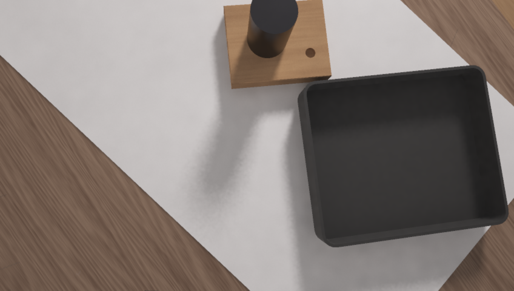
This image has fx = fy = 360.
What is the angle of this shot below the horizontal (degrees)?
~84 degrees.

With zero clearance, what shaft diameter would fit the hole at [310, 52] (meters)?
~0.008 metres.

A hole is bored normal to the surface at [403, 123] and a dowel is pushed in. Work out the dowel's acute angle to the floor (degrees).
~90 degrees.

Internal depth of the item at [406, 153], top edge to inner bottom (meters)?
~0.021 metres.

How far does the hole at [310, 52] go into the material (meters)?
~0.004 metres.

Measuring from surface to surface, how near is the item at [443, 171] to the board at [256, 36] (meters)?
~0.005 metres.

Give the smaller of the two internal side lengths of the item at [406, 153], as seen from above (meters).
~0.114 metres.

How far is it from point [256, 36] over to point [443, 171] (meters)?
~0.179 metres.

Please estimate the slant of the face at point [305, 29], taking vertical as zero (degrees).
~90 degrees.

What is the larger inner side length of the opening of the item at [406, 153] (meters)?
~0.135 metres.

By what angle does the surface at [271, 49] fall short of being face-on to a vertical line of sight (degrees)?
~90 degrees.

